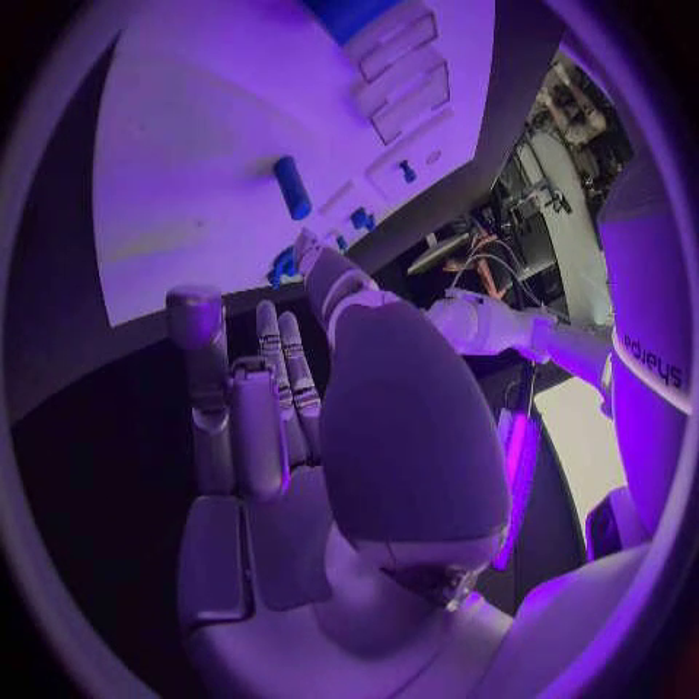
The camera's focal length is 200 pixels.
Prompt: Find the distance between the surface at x=249, y=238 and the camera.
Response: Its depth is about 18 cm.

Prompt: Which sits in front relative to the camera, the surface at x=318, y=216 or the surface at x=466, y=348?
Response: The surface at x=318, y=216, it seems.

Prompt: Find which of the surface at x=316, y=146 and the surface at x=478, y=172 lies farther from the camera.
Response: The surface at x=478, y=172 is further away.

Prompt: So how far away from us is the surface at x=412, y=223 in this picture?
Response: I'd say 44 cm.

Prompt: depth from camera for the surface at x=466, y=300
Response: 35 cm, roughly.

Prompt: Determine the distance from the surface at x=316, y=146 to the surface at x=466, y=300.
Response: Straight line: 35 cm.

Prompt: what's the real distance the surface at x=466, y=348 to the surface at x=412, y=223
Response: I get 28 cm.

